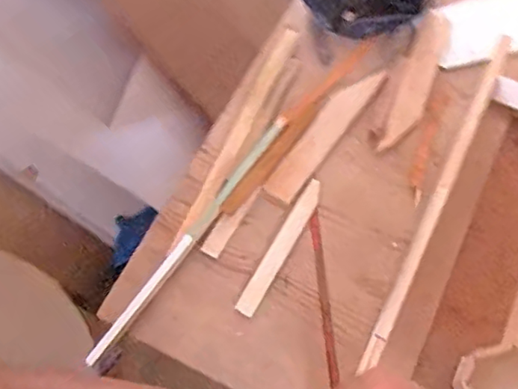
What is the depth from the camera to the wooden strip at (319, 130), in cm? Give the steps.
Opposite edges: (375, 73), (276, 201)
True size across the view ≈ 25.5 cm
Size in pixels = √((375 - 276)² + (201 - 73)²) = 162 px
Focal length ≈ 570 px
Depth = focal length × true size / size in pixels = 570 × 25.5 / 162 = 89.7 cm
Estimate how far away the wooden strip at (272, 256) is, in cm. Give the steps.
Opposite edges: (320, 182), (240, 314)
True size across the view ≈ 22.4 cm
Size in pixels = √((320 - 240)² + (314 - 182)²) = 154 px
Depth = focal length × true size / size in pixels = 570 × 22.4 / 154 = 82.9 cm
